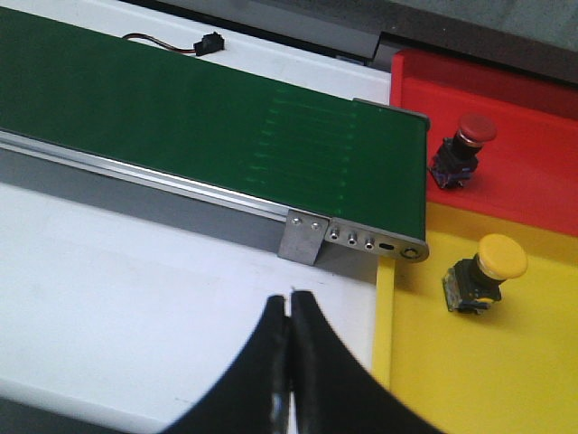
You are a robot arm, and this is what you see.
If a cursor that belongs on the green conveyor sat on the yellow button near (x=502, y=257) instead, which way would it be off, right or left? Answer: right
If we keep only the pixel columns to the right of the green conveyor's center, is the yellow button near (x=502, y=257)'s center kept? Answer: yes
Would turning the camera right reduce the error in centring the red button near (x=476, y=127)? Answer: yes
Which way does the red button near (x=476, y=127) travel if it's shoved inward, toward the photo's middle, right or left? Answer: left
